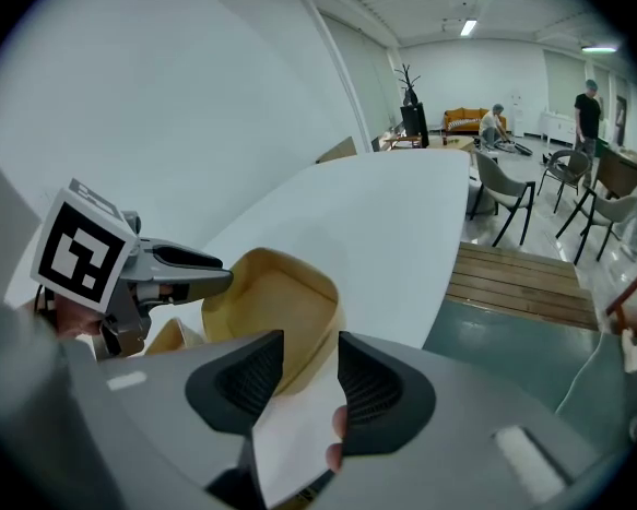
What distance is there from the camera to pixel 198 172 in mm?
482

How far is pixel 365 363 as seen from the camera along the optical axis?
7.6 cm

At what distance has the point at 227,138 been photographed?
533 mm

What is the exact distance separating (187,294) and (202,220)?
0.53 meters

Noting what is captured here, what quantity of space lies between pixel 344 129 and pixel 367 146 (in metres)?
0.43

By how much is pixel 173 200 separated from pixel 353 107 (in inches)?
65.66

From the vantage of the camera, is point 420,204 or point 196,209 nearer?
point 420,204

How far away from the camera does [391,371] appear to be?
0.06 metres

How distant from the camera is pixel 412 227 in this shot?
200 mm

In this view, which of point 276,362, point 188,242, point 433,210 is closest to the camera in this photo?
point 276,362

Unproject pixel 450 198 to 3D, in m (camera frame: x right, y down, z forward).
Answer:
(0.202, -0.085, 0.206)

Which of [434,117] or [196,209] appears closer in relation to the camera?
[196,209]

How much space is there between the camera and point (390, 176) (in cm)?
33.1

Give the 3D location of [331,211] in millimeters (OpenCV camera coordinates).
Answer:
(26, -86, 316)

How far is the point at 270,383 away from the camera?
0.292 ft

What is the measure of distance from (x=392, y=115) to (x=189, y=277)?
447.6cm

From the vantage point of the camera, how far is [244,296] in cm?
20.8

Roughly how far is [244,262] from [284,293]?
0.08 metres

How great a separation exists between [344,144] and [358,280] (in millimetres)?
1358

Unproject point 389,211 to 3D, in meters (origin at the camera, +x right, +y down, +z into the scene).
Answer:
(0.112, -0.068, 0.244)

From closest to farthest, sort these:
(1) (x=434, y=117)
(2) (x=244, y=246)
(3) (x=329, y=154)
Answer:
1. (2) (x=244, y=246)
2. (3) (x=329, y=154)
3. (1) (x=434, y=117)

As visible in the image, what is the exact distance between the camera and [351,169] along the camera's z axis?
46.1 centimetres

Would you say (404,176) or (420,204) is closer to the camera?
(420,204)
